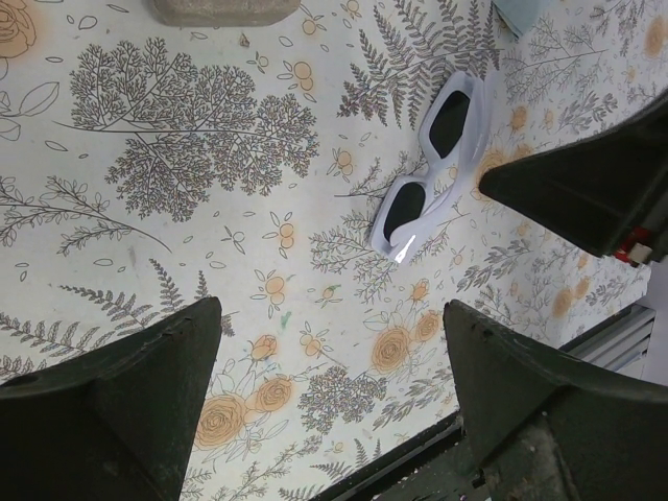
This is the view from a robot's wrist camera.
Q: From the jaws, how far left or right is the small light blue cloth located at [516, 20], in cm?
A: 14.0 right
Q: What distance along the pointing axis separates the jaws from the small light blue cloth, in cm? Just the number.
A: 25.9
